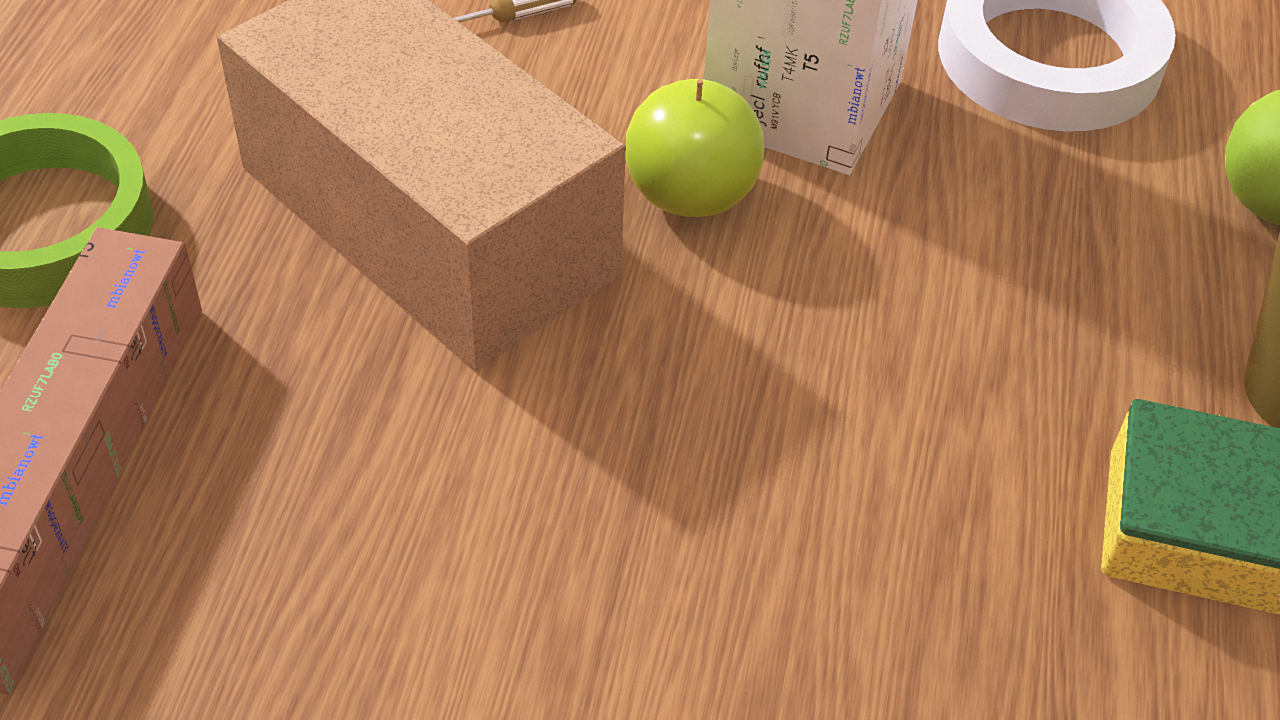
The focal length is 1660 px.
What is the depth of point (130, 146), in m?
0.731
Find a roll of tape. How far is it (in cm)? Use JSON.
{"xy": [1059, 87], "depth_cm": 77.9}
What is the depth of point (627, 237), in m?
0.739
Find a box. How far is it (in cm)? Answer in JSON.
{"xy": [429, 164], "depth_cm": 65.4}
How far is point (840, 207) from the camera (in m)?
0.756
